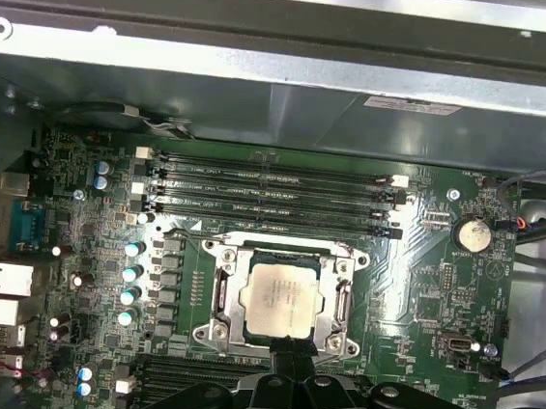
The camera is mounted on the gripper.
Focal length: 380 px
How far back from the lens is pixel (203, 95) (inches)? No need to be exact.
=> Estimated at 6 in.
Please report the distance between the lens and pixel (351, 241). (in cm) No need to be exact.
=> 24 cm, roughly.
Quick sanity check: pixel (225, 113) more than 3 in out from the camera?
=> Yes.
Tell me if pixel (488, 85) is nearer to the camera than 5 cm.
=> No.
